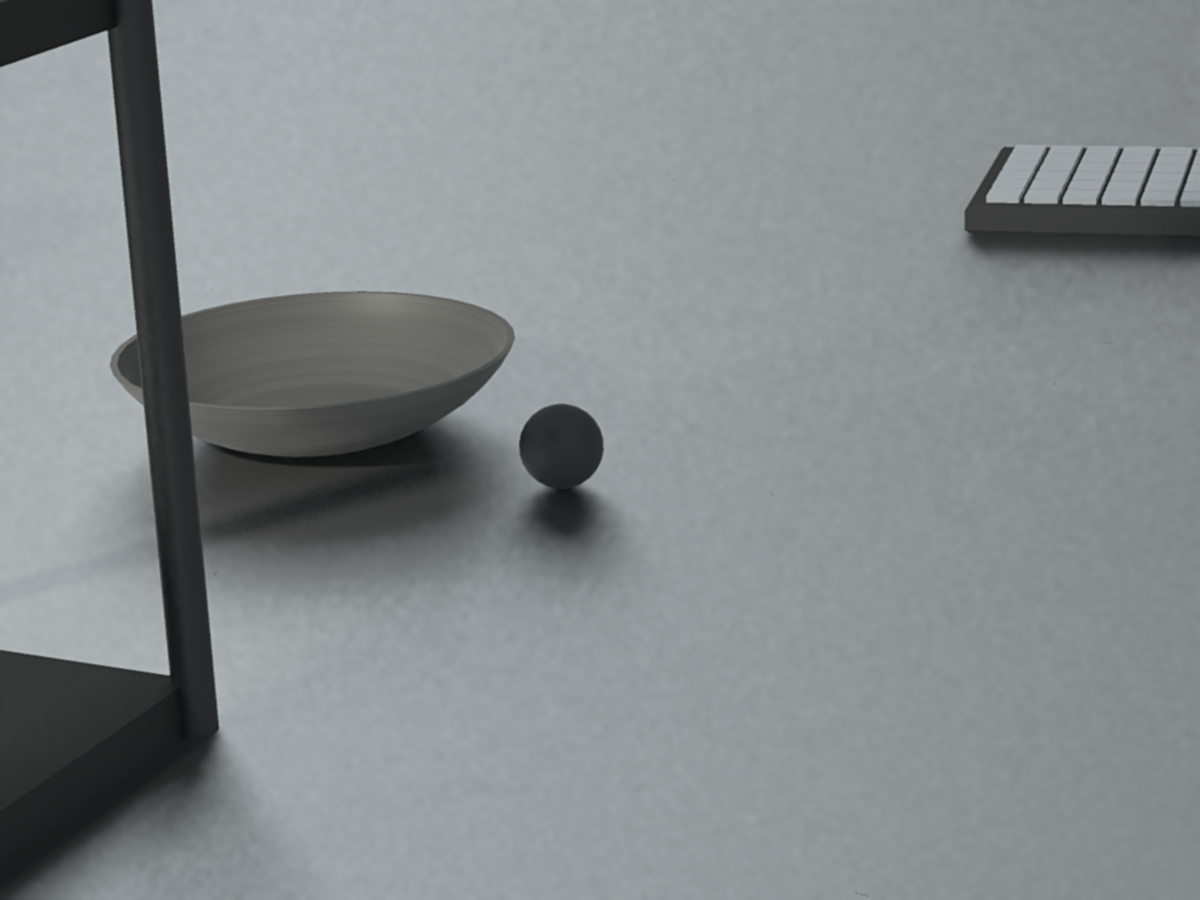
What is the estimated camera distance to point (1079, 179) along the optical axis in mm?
1572

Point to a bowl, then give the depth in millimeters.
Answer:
[329, 368], 1351 millimeters

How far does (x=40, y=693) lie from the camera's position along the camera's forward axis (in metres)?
1.00

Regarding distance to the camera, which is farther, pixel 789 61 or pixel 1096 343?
pixel 789 61

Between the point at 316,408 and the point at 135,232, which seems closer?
the point at 135,232

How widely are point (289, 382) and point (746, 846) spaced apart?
49.1 centimetres

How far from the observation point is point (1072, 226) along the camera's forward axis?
5.026 feet

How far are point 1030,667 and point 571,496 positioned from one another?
9.52 inches

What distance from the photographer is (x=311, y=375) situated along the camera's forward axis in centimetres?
134.8

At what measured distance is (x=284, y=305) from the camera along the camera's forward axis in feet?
4.47

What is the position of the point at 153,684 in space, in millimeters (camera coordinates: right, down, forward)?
(-143, 75, 999)

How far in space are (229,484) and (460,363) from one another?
132mm

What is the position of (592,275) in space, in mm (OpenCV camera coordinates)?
(-4, -84, 1506)

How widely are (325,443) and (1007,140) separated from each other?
623mm

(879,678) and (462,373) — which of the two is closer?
(879,678)

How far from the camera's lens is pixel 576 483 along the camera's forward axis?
1.21m

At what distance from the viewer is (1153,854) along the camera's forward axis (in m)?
0.89

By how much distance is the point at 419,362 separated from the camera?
1.34m
